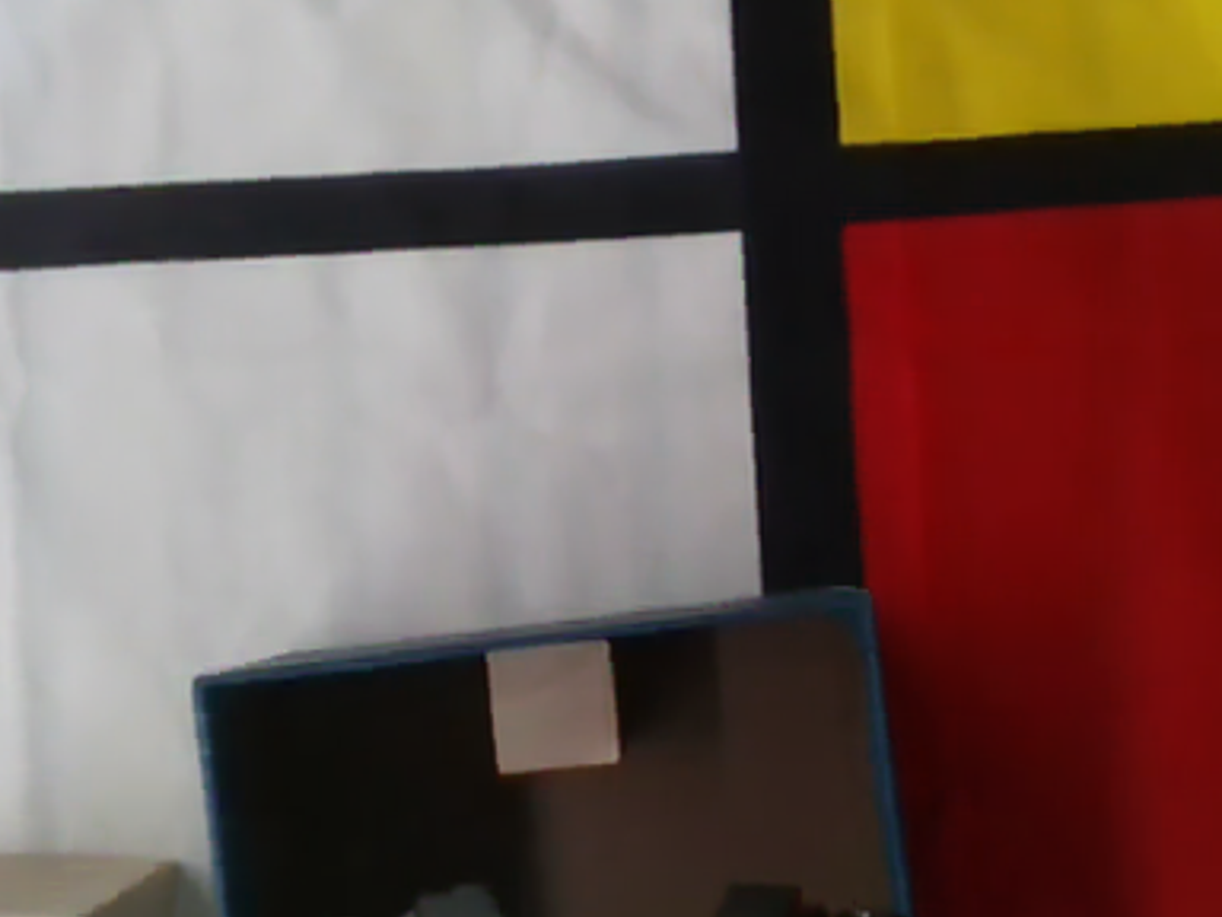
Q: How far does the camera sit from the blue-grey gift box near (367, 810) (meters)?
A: approx. 0.371 meters
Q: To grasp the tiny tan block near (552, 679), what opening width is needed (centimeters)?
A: approx. 3.0 centimeters
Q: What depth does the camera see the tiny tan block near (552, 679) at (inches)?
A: approx. 13.7 inches
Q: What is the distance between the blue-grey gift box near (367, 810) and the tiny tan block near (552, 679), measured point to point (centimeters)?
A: approx. 6.5 centimeters
